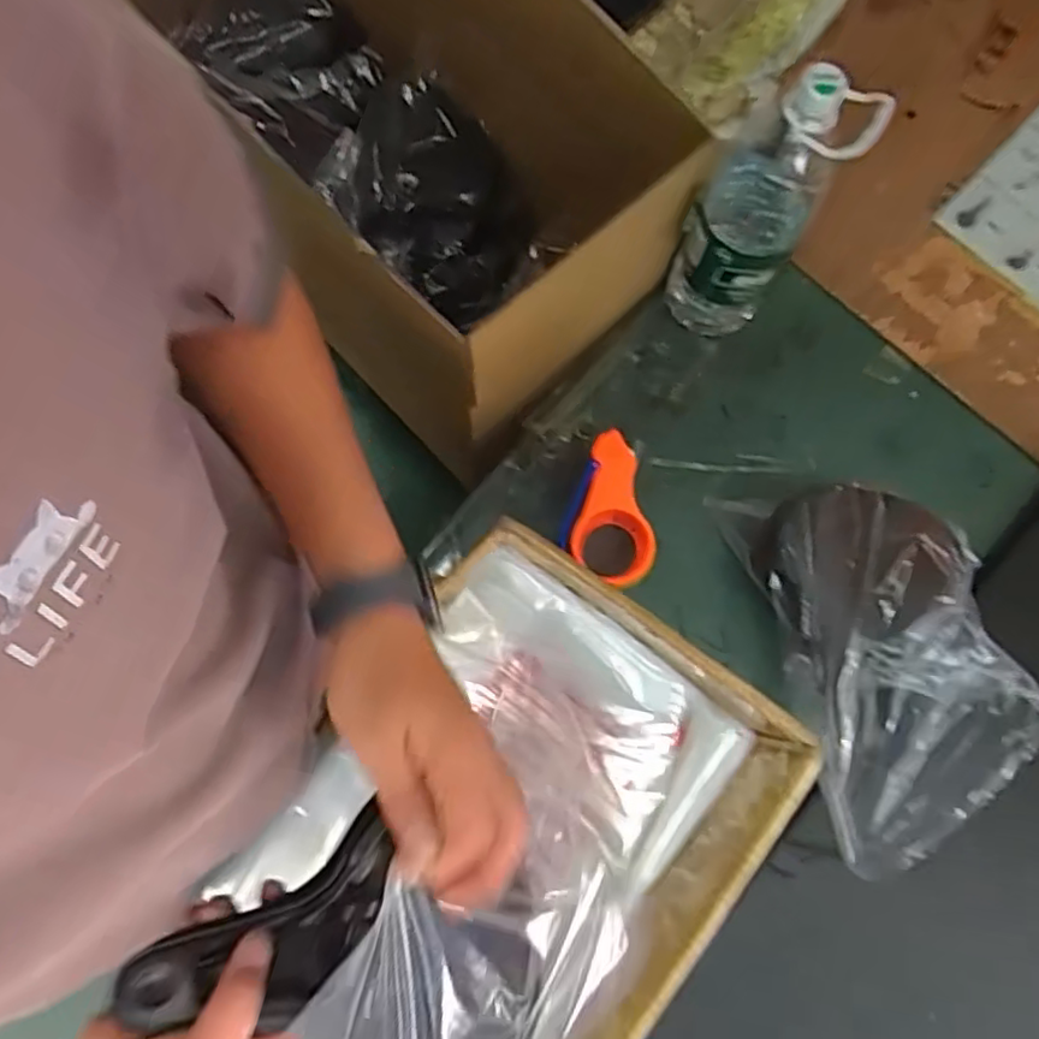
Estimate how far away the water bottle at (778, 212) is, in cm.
70.2
